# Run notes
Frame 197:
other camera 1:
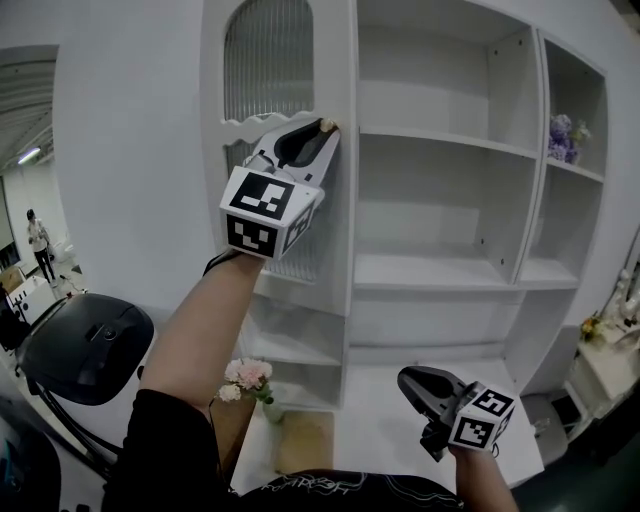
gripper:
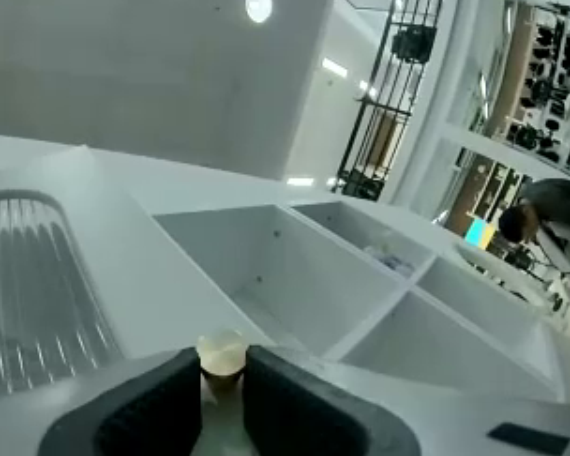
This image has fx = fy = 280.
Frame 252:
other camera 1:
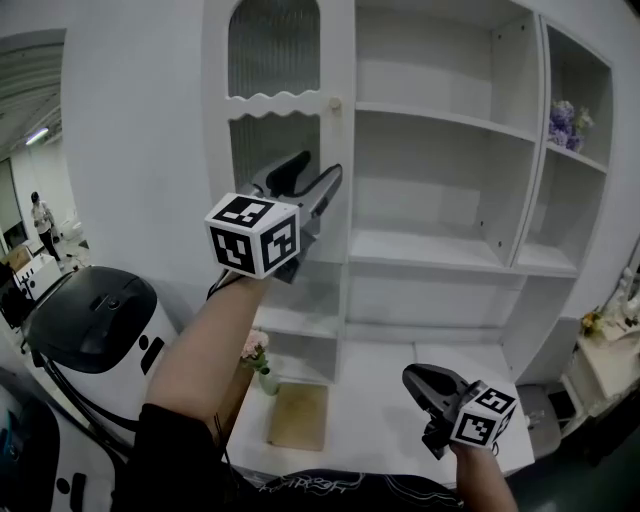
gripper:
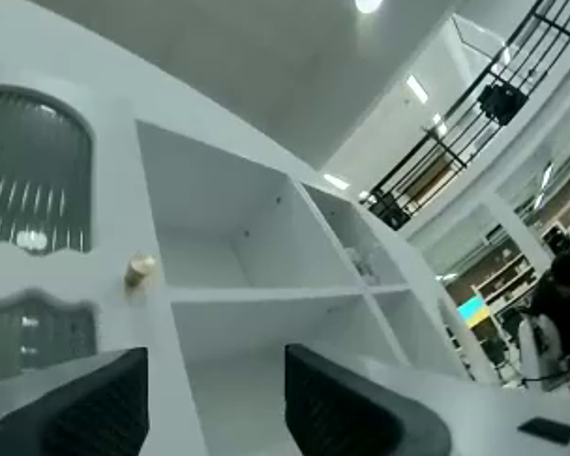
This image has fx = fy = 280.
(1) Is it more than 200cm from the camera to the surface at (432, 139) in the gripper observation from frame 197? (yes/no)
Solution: Yes.
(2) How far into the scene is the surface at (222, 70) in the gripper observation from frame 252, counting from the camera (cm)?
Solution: 424
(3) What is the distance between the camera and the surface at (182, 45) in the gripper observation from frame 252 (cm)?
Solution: 371
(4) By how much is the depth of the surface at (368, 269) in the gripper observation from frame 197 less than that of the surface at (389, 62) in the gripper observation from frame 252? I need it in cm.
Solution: 441
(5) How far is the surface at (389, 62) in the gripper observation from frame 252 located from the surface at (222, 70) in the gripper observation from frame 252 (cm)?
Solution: 317
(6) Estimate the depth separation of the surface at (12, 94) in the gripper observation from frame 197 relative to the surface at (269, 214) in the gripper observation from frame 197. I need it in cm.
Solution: 181
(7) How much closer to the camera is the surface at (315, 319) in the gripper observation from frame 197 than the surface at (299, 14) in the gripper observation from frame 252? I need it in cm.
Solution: 326
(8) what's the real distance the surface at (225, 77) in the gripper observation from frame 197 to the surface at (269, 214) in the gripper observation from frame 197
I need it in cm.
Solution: 468
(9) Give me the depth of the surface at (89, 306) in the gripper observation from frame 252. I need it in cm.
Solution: 19
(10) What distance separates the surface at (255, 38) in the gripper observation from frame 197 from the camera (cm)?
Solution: 437
